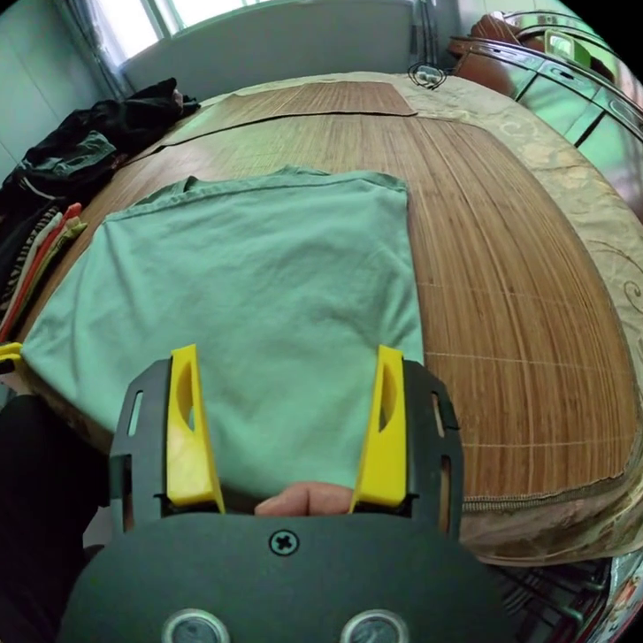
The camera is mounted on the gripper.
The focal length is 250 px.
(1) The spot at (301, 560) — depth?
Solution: about 0.036 m
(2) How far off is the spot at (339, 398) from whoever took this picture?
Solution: about 0.173 m
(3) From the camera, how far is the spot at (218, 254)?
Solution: about 0.273 m
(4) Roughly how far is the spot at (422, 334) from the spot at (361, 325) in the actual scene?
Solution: about 0.058 m
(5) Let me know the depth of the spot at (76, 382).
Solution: about 0.204 m
